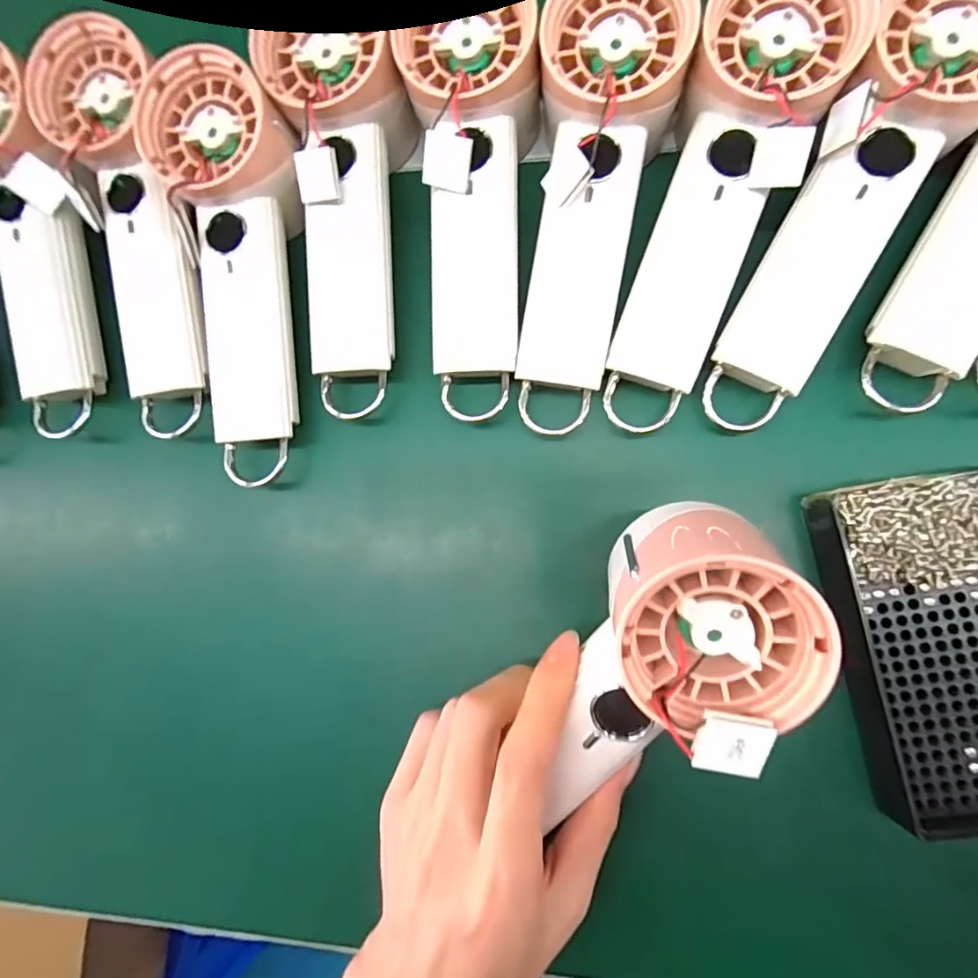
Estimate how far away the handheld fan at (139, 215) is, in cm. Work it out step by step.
Edge pixels: (71, 13), (181, 435)
Physical size ~ 22.1 cm
Size in the image = sqrt((181 - 71)**2 + (435 - 13)**2) = 436 px
Focal length ~ 500 px
Distance from the camera = focal length * physical size / size in the image = 500 * 22.1 / 436 = 25.3 cm
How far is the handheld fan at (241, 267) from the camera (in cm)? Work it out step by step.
Edge pixels: (174, 50), (284, 470)
Physical size ~ 21.7 cm
Size in the image = sqrt((284 - 174)**2 + (470 - 50)**2) = 434 px
Distance from the camera = focal length * physical size / size in the image = 500 * 21.7 / 434 = 25.0 cm
